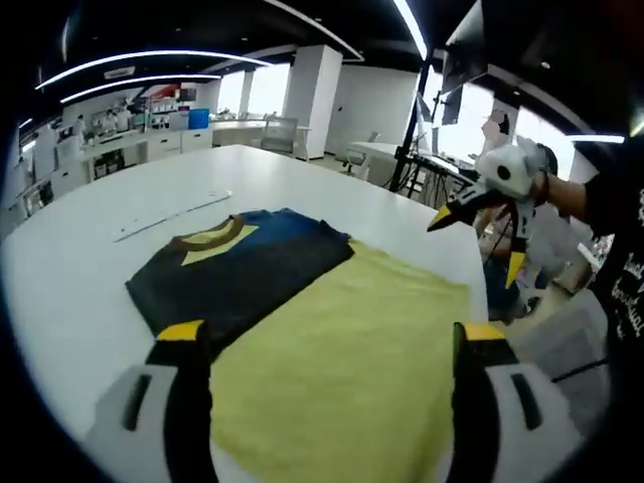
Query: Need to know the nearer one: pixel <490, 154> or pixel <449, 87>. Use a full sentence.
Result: Between pixel <449, 87> and pixel <490, 154>, the nearer to the camera turns out to be pixel <490, 154>.
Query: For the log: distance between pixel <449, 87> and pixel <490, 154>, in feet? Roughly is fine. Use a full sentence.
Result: Measured point to point, pixel <449, 87> and pixel <490, 154> are 3 ft apart.
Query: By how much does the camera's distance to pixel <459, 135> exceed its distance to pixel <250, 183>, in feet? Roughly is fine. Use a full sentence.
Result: From the viewpoint, pixel <459, 135> is farther than pixel <250, 183> by approximately 9 ft.
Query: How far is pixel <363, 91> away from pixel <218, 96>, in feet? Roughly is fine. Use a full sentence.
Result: The segment joining pixel <363, 91> and pixel <218, 96> has a length of 14 ft.
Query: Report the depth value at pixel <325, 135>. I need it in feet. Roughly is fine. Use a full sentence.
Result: Seen from the camera, pixel <325, 135> lies at a depth of 13 ft.
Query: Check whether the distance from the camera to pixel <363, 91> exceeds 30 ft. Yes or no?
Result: no
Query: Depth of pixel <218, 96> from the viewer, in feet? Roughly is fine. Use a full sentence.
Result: Along the camera's viewing axis, pixel <218, 96> is 16 ft out.
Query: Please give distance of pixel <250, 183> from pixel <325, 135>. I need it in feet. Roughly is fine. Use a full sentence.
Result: Taking depth into account, pixel <250, 183> and pixel <325, 135> are 13 ft apart.
